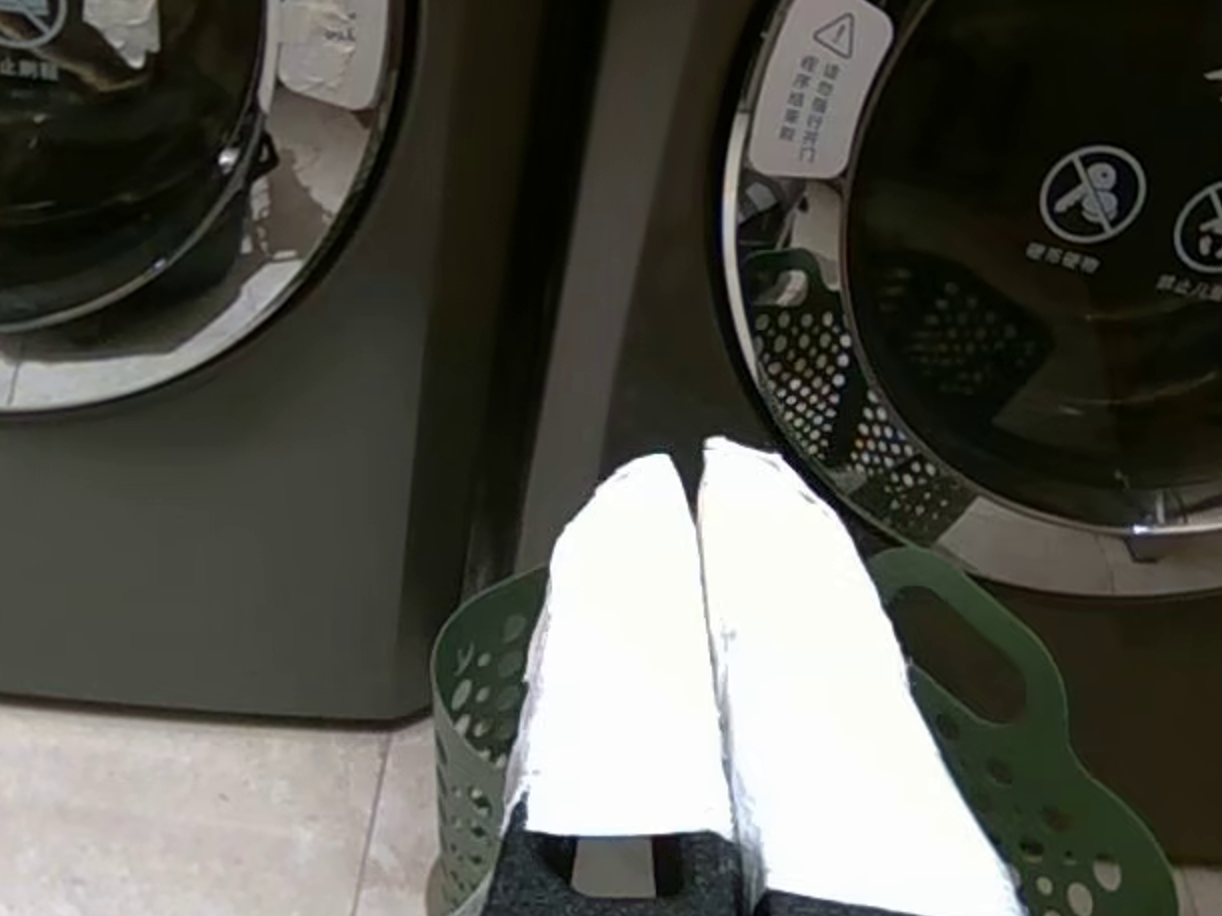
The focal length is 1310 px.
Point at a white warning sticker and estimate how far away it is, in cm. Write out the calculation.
Position in the image: (833, 35)
Endpoints: (766, 65), (864, 100)
Span in the image = √((864 − 766)² + (100 − 65)²) = 104 px
True span ≈ 5.2 cm
Distance = focal length × true span ÷ span in the image = 1310 × 5.2 ÷ 104 = 65.5 cm
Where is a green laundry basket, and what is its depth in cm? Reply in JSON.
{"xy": [1073, 841], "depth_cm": 75.7}
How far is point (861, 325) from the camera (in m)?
0.74
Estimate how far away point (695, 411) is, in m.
0.80
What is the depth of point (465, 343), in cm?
82.1
